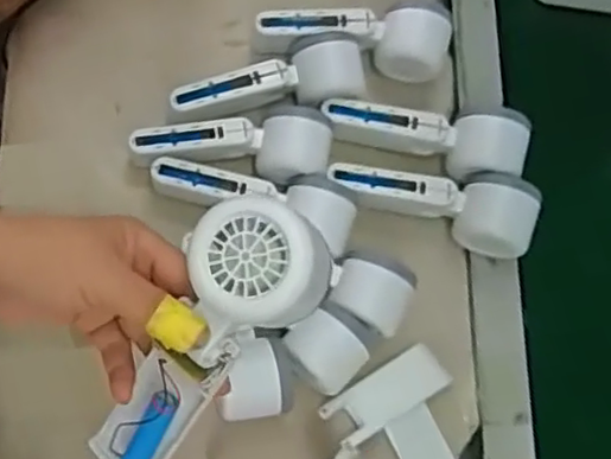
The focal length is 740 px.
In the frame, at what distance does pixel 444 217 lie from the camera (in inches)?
25.85

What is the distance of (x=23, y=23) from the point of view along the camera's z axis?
63.6cm

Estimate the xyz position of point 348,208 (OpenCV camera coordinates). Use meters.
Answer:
(0.030, -0.018, 0.613)

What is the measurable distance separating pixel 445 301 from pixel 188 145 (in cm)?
24.7

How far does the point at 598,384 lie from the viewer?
0.653 metres

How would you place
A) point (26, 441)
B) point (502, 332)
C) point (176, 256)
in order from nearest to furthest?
point (176, 256), point (26, 441), point (502, 332)

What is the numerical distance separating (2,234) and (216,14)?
0.403m

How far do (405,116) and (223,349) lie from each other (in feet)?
1.141

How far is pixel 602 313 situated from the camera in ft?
2.222

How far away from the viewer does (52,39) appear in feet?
2.103

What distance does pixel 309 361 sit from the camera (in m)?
0.582

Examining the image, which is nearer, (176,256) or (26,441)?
(176,256)

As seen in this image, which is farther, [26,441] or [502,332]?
[502,332]

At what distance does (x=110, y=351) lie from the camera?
1.237ft

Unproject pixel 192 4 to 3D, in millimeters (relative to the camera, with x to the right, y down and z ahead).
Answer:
(-106, -210, 675)

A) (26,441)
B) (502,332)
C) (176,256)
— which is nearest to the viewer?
(176,256)

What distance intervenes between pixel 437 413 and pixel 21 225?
0.394 m

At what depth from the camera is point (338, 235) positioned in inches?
24.06

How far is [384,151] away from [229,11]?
191mm

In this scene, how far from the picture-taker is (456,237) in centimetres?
64.0

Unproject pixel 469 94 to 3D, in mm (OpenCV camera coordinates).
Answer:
(139, -121, 701)

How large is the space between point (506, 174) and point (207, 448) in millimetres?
320

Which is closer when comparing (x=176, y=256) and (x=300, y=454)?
(x=176, y=256)
